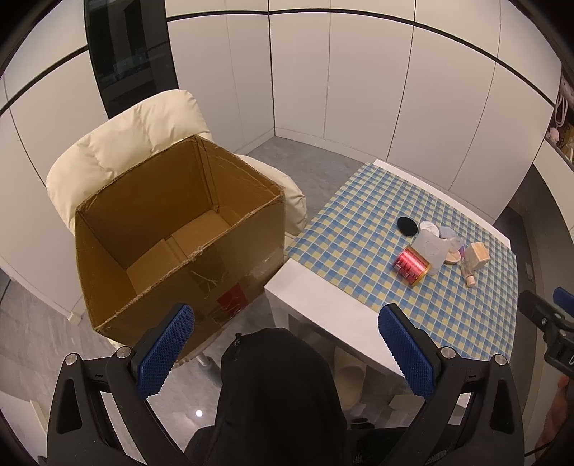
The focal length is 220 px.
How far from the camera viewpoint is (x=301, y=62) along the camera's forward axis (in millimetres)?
1054

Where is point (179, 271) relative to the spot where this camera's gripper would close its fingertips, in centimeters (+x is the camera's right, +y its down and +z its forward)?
(-11.0, -0.5, 7.9)

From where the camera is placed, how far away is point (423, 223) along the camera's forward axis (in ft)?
1.475

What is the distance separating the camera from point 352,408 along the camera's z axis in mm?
578

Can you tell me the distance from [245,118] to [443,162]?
1302 mm

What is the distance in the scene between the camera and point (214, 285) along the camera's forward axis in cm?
27.6

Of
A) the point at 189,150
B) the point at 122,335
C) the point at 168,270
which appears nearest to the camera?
the point at 122,335

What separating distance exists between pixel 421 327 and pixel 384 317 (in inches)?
12.55

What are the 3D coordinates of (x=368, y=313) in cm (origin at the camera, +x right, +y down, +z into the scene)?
(14.3, 12.3, 34.8)

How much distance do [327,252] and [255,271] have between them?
0.153 meters

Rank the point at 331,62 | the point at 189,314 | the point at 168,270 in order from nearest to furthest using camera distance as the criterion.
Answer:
the point at 189,314 < the point at 168,270 < the point at 331,62

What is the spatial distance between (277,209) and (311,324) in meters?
0.203

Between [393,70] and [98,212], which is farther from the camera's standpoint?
[393,70]

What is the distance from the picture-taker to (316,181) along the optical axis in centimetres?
127.6

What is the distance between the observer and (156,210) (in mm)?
425

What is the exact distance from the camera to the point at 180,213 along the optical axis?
1.595 feet

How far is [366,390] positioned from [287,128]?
1.699 metres

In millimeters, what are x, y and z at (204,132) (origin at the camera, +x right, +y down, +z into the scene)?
(-236, -322, 554)

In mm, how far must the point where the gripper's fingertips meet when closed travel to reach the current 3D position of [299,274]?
271

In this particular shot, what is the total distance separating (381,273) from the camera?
0.393 meters

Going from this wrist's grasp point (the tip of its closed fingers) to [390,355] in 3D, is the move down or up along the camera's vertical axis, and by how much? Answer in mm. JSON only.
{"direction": "down", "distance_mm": 152}

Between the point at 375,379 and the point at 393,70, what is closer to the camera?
the point at 375,379

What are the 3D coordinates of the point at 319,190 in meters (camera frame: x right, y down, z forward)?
(0.192, -0.295, 1.224)

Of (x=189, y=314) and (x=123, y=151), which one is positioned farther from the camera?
(x=123, y=151)

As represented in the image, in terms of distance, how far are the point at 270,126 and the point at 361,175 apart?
4.107ft

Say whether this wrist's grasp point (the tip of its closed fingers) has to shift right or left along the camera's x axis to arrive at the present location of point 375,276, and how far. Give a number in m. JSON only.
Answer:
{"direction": "right", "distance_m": 0.171}

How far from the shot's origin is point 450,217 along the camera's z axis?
480 mm
